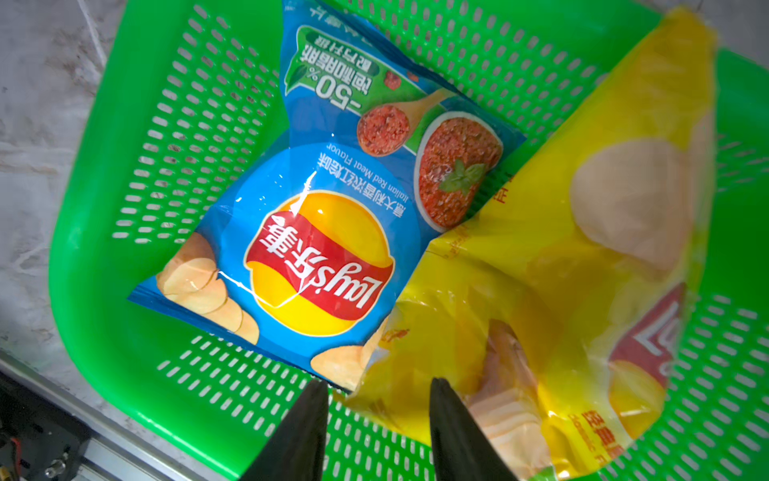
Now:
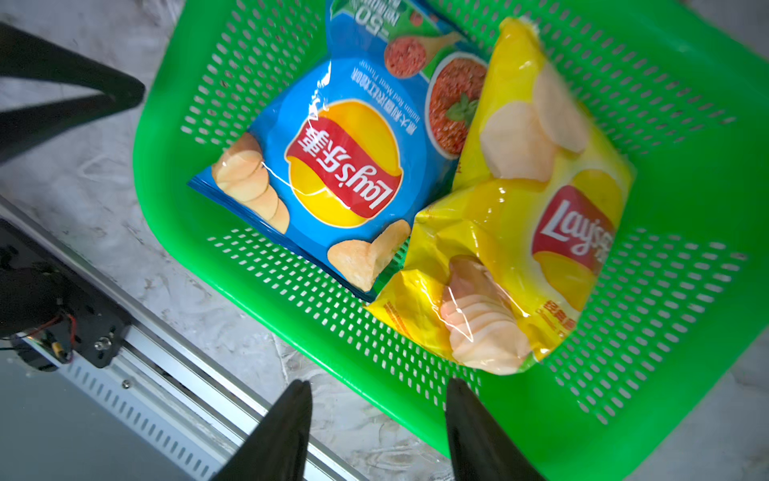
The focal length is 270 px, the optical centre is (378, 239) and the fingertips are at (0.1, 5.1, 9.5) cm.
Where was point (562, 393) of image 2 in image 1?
out of view
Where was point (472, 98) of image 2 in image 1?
[469, 163]
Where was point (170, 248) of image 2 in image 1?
[104, 391]
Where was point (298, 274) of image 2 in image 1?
[277, 385]
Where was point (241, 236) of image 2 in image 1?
[204, 346]
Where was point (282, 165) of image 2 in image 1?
[243, 273]
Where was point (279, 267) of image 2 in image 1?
[254, 381]
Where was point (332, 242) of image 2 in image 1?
[315, 352]
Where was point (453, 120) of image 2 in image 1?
[449, 192]
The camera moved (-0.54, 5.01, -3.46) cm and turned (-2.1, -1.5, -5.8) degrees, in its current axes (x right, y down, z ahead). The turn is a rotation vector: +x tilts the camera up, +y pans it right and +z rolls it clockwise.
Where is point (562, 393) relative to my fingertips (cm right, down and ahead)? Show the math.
Match in image 1: out of view, so can't triangulate
Depth by eye: about 20.8 cm
Right of the camera: about 14.2 cm
Down from the camera: about 11.1 cm
Offset = (right, down, depth) - fingertips = (14.2, 11.1, 20.8) - (0.1, 5.1, 9.5) = (14.1, 6.0, 11.3) cm
Between the fingers? no
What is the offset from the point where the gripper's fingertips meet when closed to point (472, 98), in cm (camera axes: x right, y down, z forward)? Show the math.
Match in image 1: (469, 163)
Lens distortion: small, but non-square pixels can throw off triangulation
Depth by eye: about 18.5 cm
Right of the camera: about 6.5 cm
Down from the camera: about -9.0 cm
Offset = (right, down, depth) - fingertips = (6.5, -9.0, 18.5) - (0.1, 5.1, 9.5) = (6.4, -14.1, 9.0) cm
Between the fingers? no
